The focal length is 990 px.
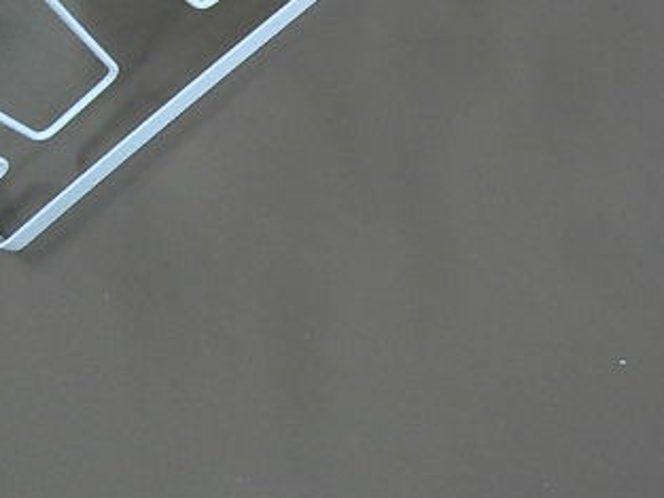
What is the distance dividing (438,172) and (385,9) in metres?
0.075

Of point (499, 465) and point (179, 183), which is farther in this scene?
point (179, 183)

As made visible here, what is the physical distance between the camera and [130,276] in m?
0.422

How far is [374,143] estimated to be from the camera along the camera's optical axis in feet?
1.342

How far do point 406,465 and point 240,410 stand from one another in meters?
0.070

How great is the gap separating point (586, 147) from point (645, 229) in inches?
1.62

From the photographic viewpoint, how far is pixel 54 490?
1.371 ft

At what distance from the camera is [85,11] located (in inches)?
17.24

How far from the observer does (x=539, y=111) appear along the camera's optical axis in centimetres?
39.8

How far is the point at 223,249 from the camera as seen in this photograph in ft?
1.363

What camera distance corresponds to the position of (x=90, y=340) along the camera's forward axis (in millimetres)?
422

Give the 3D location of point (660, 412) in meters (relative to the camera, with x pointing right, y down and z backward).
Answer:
(0.127, 0.064, -0.377)

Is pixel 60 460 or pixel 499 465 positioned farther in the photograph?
pixel 60 460

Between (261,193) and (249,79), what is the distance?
5.0 centimetres

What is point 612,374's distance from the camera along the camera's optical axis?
1.253 ft

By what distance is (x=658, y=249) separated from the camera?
0.383 meters

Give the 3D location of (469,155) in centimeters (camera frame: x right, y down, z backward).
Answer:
(5.7, -3.8, -40.1)

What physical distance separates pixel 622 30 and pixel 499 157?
0.074 meters

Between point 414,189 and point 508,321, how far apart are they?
0.066 meters

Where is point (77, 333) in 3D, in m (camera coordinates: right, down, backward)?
(-0.104, 0.034, -0.423)

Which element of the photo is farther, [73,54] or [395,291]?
[73,54]
